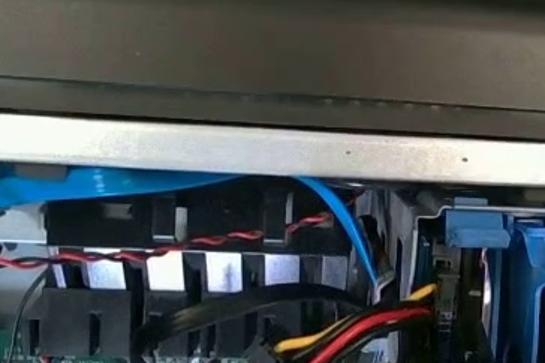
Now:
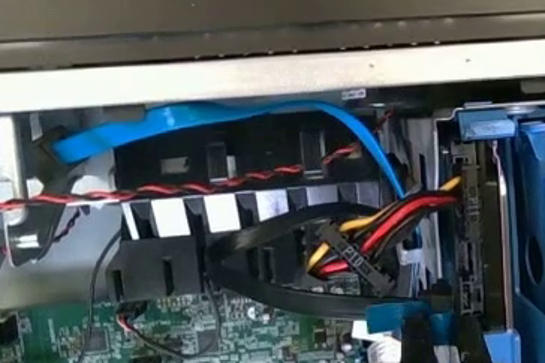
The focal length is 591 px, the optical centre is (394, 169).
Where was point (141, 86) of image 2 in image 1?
[63, 143]
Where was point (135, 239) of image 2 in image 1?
[61, 287]
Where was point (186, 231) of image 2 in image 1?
[122, 285]
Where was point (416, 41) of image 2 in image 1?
[409, 129]
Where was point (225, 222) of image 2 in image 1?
[167, 283]
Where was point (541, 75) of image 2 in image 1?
out of view
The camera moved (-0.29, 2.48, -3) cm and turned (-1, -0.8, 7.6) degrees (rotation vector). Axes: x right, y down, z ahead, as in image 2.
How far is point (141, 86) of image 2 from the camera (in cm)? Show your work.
In image 1: (63, 143)
Lens distortion: small
With the camera's turn undone = (63, 143) rotated by (1, 0.8, -7.6) degrees = (72, 176)
Parallax in y = 176 - 86 = 90 px
Pixels from centre = 176 - 169 = 7 px
Depth = (focal length · move down - pixels from centre · move ahead) / parallax = (591 · 2.48 - 7 · (-3)) / 90 = (1465.68 - (-21)) / 90 = 1486.68 / 90 = 16.5 cm
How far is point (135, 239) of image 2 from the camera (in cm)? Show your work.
In image 1: (61, 287)
Lens distortion: small
With the camera's turn undone = (61, 287) rotated by (1, 0.8, -7.6) degrees = (91, 317)
Parallax in y = 317 - 239 = 78 px
Pixels from centre = 317 - 169 = 148 px
Depth = (focal length · move down - pixels from centre · move ahead) / parallax = (591 · 2.48 - 148 · (-3)) / 78 = (1465.68 - (-444)) / 78 = 1909.68 / 78 = 24.5 cm
